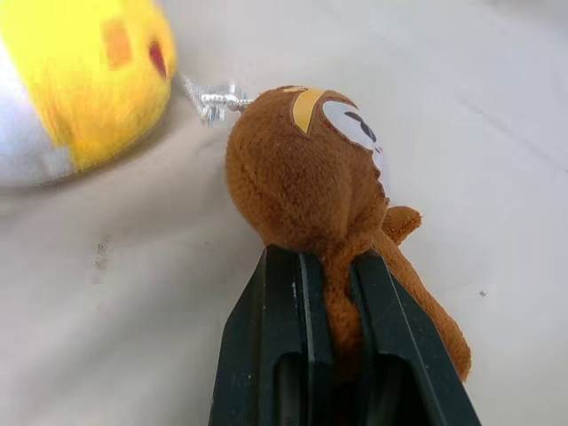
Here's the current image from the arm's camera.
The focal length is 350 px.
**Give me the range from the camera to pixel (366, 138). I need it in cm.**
The camera sees pixel (366, 138) at a depth of 9.2cm.

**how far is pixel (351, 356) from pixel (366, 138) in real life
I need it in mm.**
In the real scene, pixel (366, 138) and pixel (351, 356) are separated by 55mm, point to point.

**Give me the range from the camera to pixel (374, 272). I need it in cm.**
From the lens, pixel (374, 272) is about 7.1cm away.

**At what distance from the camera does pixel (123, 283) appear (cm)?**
Along the camera's viewing axis, pixel (123, 283) is 11.5cm out.

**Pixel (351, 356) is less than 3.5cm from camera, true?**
No

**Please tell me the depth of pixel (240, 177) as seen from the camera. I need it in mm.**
The camera sees pixel (240, 177) at a depth of 79mm.

